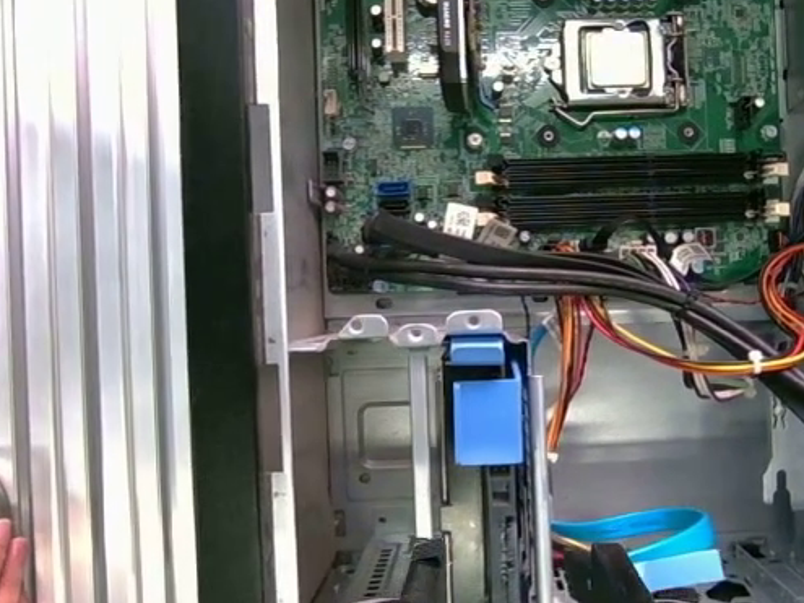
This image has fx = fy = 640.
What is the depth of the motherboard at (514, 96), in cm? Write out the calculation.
Actual size ≈ 24.2 cm
Endpoints: (320, 96), (777, 96)
Apparent size = 777 - 320 = 457 px
Depth = focal length · actual size / apparent size = 640 · 24.2 / 457 = 33.9 cm
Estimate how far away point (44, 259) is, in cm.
35.2
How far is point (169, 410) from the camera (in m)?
0.354
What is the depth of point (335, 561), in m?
0.341
